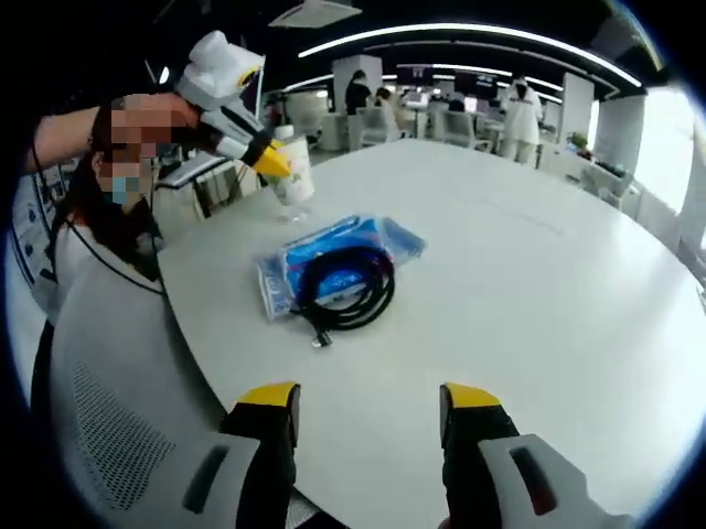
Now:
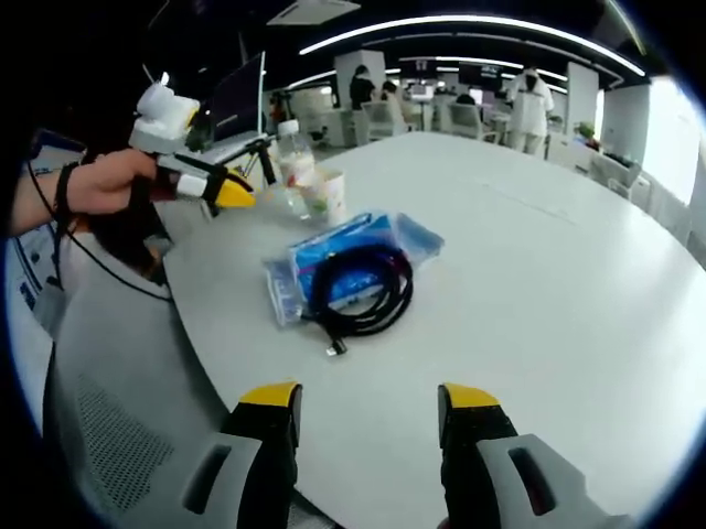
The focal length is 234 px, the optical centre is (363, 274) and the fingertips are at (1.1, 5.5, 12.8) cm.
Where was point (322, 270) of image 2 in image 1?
[310, 268]
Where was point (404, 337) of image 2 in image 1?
[388, 334]
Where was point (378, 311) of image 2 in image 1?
[361, 306]
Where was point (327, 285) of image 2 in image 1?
[314, 283]
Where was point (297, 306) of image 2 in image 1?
[285, 302]
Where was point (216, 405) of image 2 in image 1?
[208, 397]
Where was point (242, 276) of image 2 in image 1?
[233, 271]
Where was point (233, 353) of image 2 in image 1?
[224, 346]
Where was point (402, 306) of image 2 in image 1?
[384, 302]
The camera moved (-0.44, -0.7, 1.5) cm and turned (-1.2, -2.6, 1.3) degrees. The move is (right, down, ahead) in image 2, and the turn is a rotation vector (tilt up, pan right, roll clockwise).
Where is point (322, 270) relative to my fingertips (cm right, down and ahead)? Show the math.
In image 1: (310, 268)
Lens distortion: small
With the camera's turn undone = (310, 268) rotated by (1.2, 2.6, -1.3) degrees = (321, 264)
Shift in y = 264 - 270 = -6 px, too small to triangulate
Depth by eye ≈ 25.6 cm
Right of the camera = (x - centre x) × depth / focal length = (322 - 363) × 25.6 / 234 = -4.5 cm
Down from the camera = (y - centre y) × depth / focal length = (270 - 274) × 25.6 / 234 = -0.4 cm
From the fingertips = (right, down, depth) - fingertips = (-4.5, -0.4, 25.6) - (1.1, 5.5, 12.8) = (-5.6, -5.9, 12.8) cm
Between the fingers? no
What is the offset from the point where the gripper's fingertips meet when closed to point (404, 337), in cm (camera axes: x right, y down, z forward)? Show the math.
In image 1: (388, 334)
Lens distortion: small
With the camera's turn undone = (388, 334) rotated by (1.2, 2.6, -1.3) degrees = (400, 328)
Shift in y = 328 - 337 = -9 px, too small to triangulate
Depth by eye ≈ 21.6 cm
Right of the camera ≈ 3.9 cm
Down from the camera ≈ 6.1 cm
From the fingertips = (right, down, depth) - fingertips = (3.9, 6.1, 21.6) - (1.1, 5.5, 12.8) = (2.8, 0.6, 8.8) cm
Between the fingers? no
